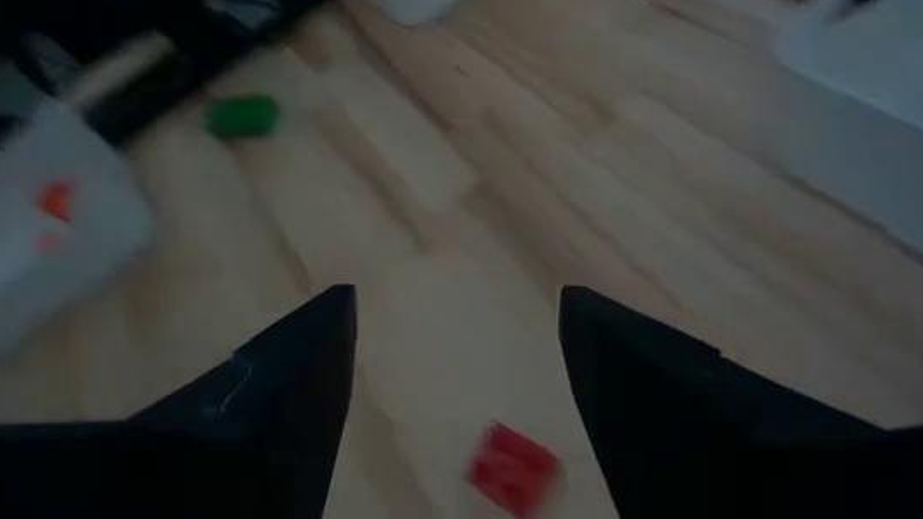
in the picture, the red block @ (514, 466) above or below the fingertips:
Below
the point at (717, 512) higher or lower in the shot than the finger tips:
Lower
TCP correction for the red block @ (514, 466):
Right: 1.4 inches, down: 5.7 inches
